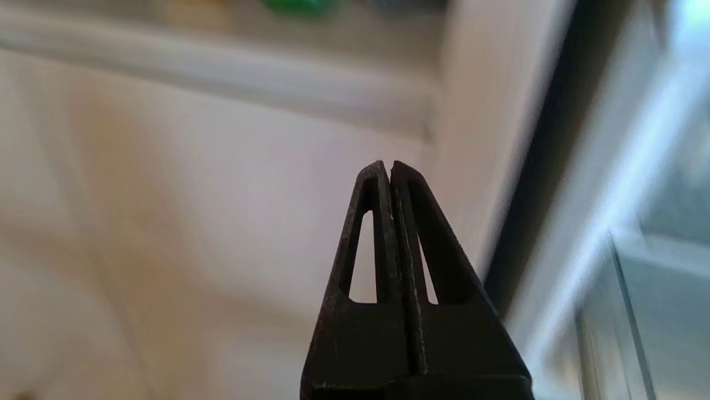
Query: Can you tell if the point at (222, 263) is closer to the camera than the point at (461, 125)?
Result: no
Query: Can you tell if the point at (150, 282) is closer to the camera than the point at (194, 243)?
Result: no
Query: Can you tell if the point at (238, 87) is closer to the camera than the point at (311, 256)?
Result: yes
Query: How far away does the point at (219, 160) sit from the point where this was shot, in metres?
Result: 0.438
Query: Q: distance between the point at (194, 243) and the point at (150, 282), in metres?
Result: 0.142
Query: Work out how far the point at (461, 125) is from the point at (219, 160). [metres]
Result: 0.248
